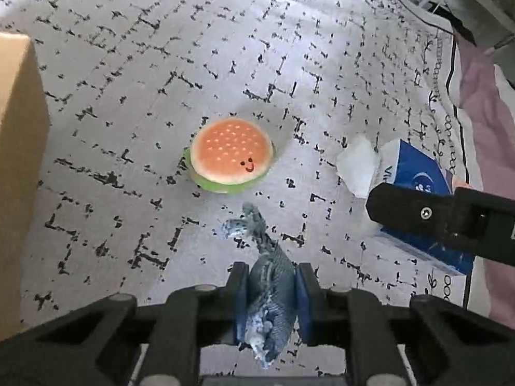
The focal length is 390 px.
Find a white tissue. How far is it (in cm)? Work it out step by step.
Position in the image: (359, 163)
Opposite edges: (345, 184), (375, 151)
Span in pixels = √((375 − 345)² + (184 − 151)²) = 45 px
Physical span ≈ 3.7 cm
Distance from the camera = focal length × physical span / span in pixels = 390 × 3.7 / 45 = 32.1 cm
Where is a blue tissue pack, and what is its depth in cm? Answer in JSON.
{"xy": [417, 177], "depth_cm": 17.8}
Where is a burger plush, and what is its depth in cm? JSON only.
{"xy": [232, 163], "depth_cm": 24.4}
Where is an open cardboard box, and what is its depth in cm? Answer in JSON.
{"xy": [13, 156], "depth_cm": 15.0}
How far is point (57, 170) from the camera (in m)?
0.223
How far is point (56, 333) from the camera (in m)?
0.072
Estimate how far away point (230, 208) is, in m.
0.262
